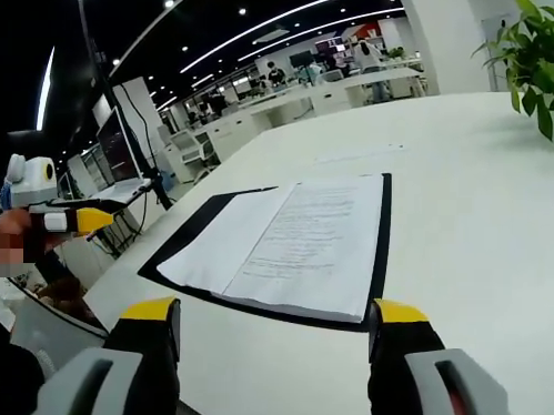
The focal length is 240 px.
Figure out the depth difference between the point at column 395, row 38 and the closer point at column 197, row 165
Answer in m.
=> 1.6
